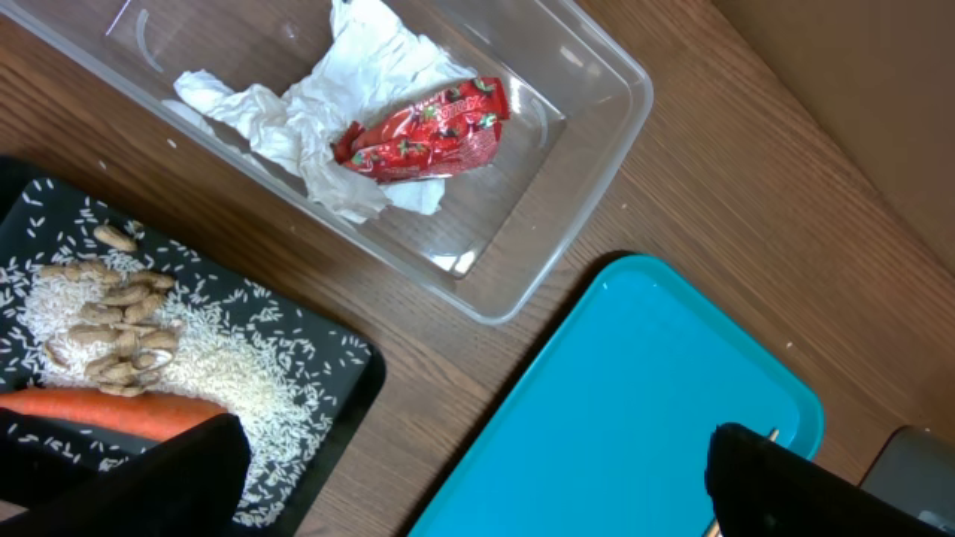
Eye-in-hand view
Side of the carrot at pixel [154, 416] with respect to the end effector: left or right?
left
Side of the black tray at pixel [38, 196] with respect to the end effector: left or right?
left
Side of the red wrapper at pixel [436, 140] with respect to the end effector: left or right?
left
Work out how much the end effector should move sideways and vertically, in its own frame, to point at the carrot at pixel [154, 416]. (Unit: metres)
left: 0.217 m, down: 0.157 m
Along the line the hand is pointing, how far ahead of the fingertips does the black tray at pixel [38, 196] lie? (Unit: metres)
0.222 m
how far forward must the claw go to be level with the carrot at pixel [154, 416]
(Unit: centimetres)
17.3 cm
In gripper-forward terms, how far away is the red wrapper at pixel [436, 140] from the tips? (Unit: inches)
9.5 in
